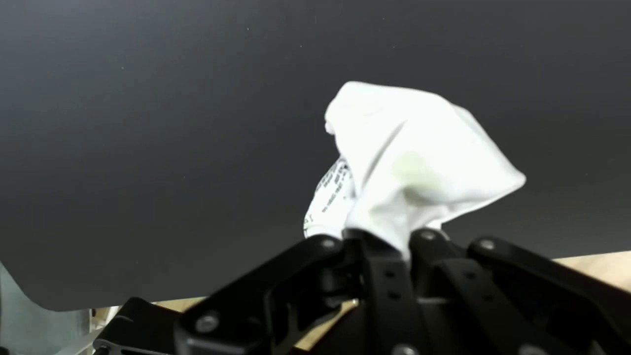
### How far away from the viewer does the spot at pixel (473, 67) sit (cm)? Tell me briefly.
Its depth is about 35.9 cm.

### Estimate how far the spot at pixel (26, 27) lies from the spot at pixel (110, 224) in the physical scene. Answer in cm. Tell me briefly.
Estimated: 26.5 cm.

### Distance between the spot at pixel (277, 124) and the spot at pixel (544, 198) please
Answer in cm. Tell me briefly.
31.2 cm

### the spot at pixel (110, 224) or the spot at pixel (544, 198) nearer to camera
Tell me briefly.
It's the spot at pixel (544, 198).

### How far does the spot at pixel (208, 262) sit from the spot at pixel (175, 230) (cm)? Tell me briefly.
They're about 6.5 cm apart.

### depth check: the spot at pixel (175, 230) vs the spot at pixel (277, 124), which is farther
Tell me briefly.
Probably the spot at pixel (175, 230).

